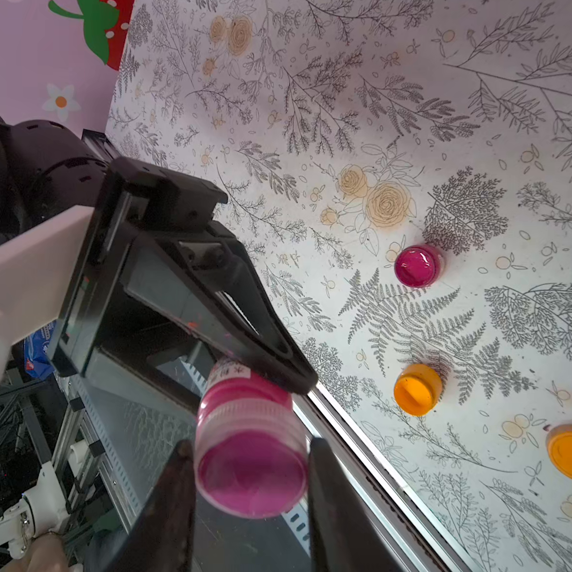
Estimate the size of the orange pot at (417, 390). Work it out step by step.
Real span ~ 4.2 cm
Edges: (404, 411), (431, 368)
Span in pixels = sqrt((431 - 404)**2 + (411 - 368)**2) = 51 px
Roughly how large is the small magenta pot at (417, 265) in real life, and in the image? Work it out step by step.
Real span ~ 3.2 cm
Edges: (418, 244), (418, 287)
Span in pixels = 287 - 244 = 43 px
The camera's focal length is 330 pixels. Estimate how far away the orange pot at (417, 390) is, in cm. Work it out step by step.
Depth = focal length * real span / span in pixels = 330 * 4.2 / 51 = 27.2 cm
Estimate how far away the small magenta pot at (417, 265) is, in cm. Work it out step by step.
Depth = focal length * real span / span in pixels = 330 * 3.2 / 43 = 24.6 cm
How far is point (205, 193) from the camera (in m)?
0.151
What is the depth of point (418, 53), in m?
0.272
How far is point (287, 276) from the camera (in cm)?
38.0
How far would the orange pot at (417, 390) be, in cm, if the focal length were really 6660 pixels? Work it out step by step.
Depth = focal length * real span / span in pixels = 6660 * 4.2 / 51 = 548.5 cm
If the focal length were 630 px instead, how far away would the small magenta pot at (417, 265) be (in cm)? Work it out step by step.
Depth = focal length * real span / span in pixels = 630 * 3.2 / 43 = 46.9 cm
